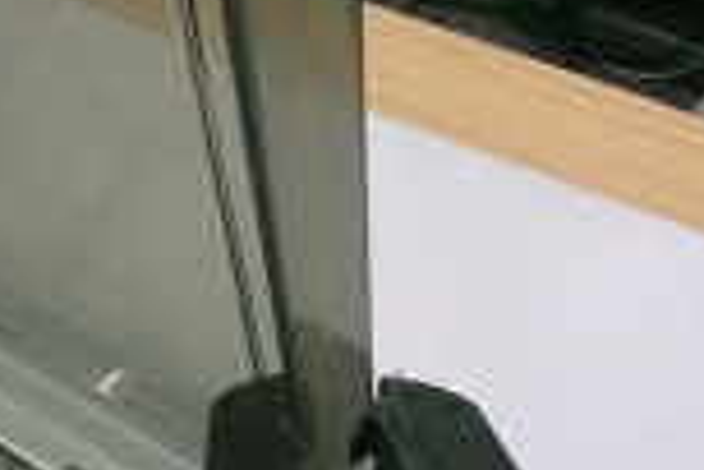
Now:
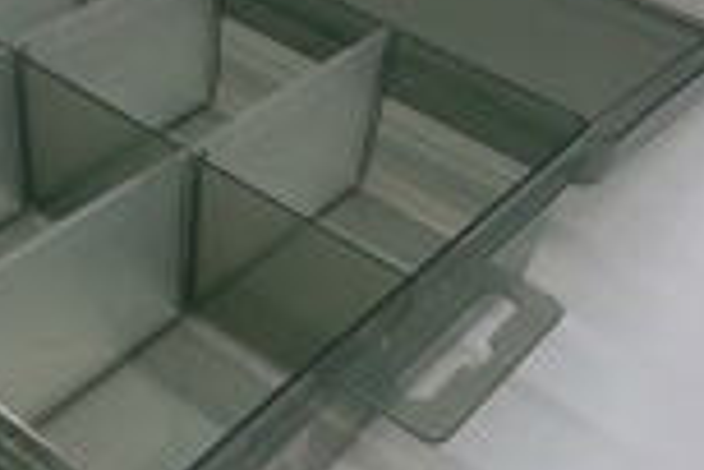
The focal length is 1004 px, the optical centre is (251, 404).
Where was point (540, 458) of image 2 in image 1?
out of view
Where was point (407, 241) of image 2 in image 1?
out of view
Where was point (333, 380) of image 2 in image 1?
out of view
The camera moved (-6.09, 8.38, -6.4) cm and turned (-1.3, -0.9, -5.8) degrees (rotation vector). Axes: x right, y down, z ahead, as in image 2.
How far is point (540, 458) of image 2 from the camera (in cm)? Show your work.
Match in image 1: out of view, so can't triangulate
Depth by eye ≈ 19.3 cm
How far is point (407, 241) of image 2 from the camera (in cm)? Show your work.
Match in image 1: out of view, so can't triangulate
Depth by eye ≈ 23.1 cm
